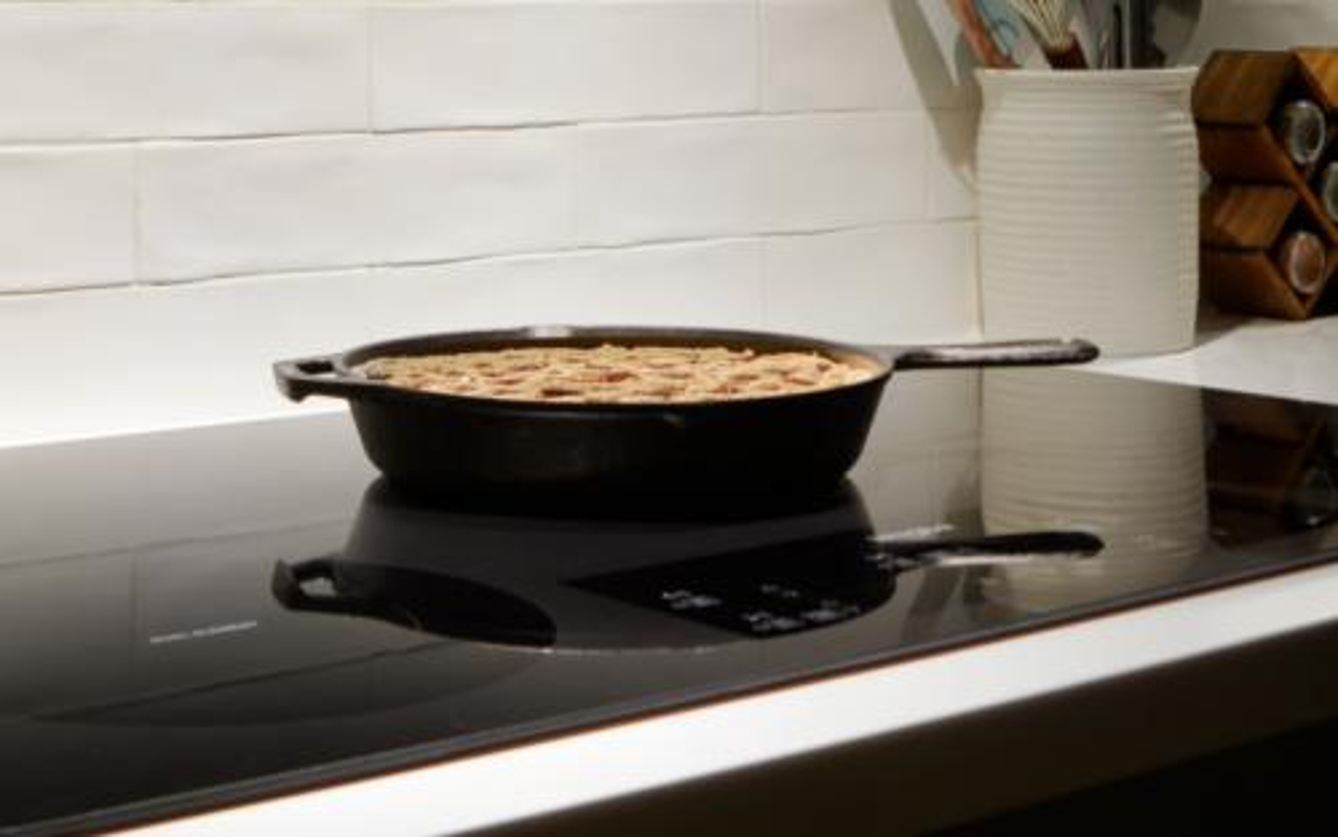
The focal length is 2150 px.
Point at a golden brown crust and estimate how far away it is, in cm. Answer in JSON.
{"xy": [616, 373], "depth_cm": 106.9}
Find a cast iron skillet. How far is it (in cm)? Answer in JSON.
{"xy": [627, 431], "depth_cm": 95.7}
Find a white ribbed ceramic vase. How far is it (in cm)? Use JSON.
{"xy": [1090, 207], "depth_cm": 143.9}
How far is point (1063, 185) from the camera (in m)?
1.446
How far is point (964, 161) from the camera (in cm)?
157.9
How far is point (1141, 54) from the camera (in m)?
1.493
